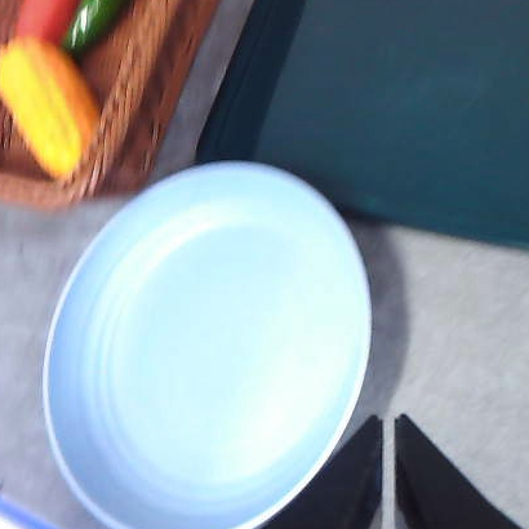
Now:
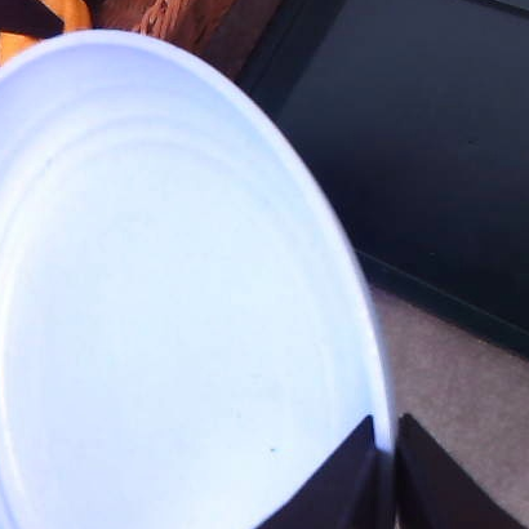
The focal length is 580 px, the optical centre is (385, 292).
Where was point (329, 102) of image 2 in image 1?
[304, 79]
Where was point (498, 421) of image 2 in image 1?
[495, 306]
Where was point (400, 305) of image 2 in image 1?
[394, 228]
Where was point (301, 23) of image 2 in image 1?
[269, 22]
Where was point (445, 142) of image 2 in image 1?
[407, 86]
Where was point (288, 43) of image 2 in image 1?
[261, 40]
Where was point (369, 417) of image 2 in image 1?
on the gripper
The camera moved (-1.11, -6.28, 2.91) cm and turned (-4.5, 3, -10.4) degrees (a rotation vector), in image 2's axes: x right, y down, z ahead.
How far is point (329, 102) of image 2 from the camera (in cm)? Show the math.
Same point in image 1: (304, 79)
Lens distortion: small
With the camera's turn undone = (304, 79) rotated by (4.5, -3, 10.4) degrees = (315, 10)
Shift in y = 10 - 102 = -92 px
Pixels from centre = 10 - 292 = -282 px
Depth = (focal length * move down - pixels from centre * move ahead) / shift = (580 * (-6.28) - (-282) * 2.91) / (-92) = (-3642.4 - (-820.62)) / (-92) = -2821.78 / (-92) = 30.7 cm
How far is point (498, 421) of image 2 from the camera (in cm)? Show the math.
Same point in image 1: (495, 306)
Lens distortion: small
With the camera's turn undone = (495, 306) rotated by (4.5, -3, 10.4) degrees = (464, 277)
Shift in y = 277 - 421 = -144 px
Pixels from centre = 277 - 292 = -15 px
Depth = (focal length * move down - pixels from centre * move ahead) / shift = (580 * (-6.28) - (-15) * 2.91) / (-144) = (-3642.4 - (-43.65)) / (-144) = -3598.75 / (-144) = 25.0 cm
